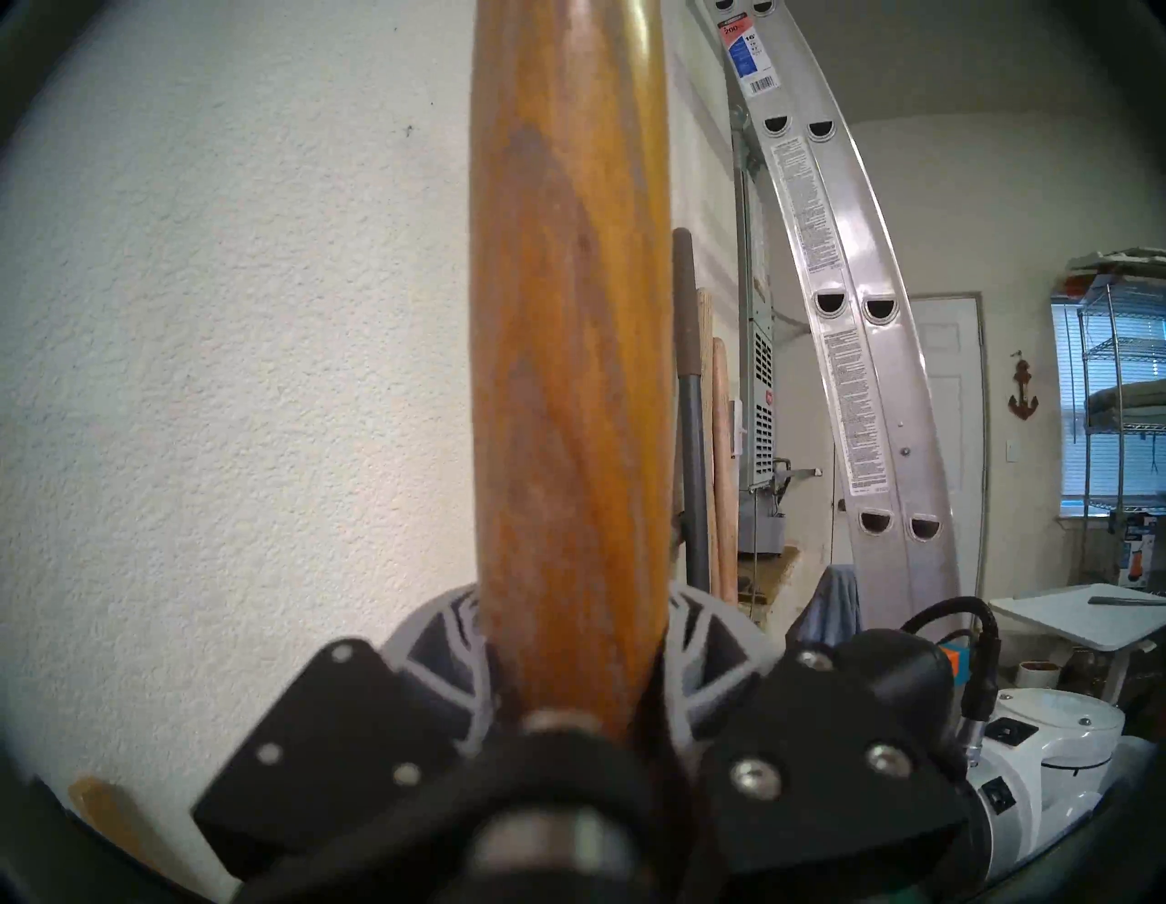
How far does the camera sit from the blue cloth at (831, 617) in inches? 40.8 inches
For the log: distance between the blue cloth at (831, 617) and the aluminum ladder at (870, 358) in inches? 29.7 inches
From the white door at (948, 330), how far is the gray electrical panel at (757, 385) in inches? 67.0 inches
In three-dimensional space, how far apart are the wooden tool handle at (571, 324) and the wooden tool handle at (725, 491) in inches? 25.0 inches
